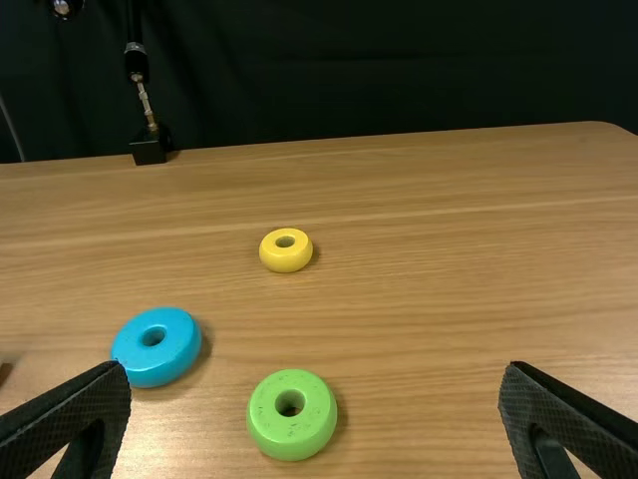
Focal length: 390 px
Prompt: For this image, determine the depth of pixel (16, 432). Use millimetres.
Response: 62

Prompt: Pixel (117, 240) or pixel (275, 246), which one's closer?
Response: pixel (275, 246)

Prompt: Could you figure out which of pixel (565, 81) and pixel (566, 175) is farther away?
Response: pixel (565, 81)

